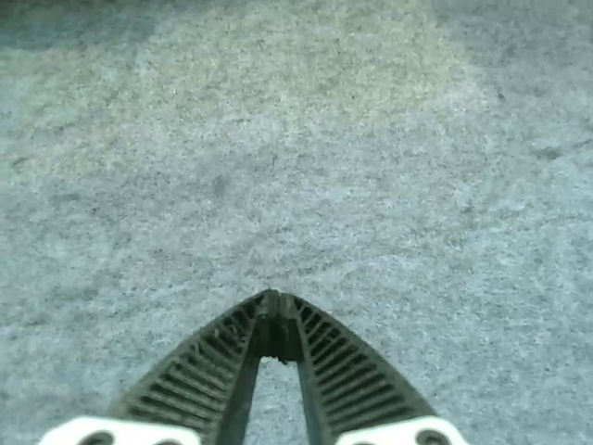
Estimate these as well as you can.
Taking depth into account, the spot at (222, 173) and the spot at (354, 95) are 83 mm apart.
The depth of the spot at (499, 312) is 176 mm.
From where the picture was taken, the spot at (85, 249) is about 189 mm away.
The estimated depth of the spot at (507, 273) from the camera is 183 mm.
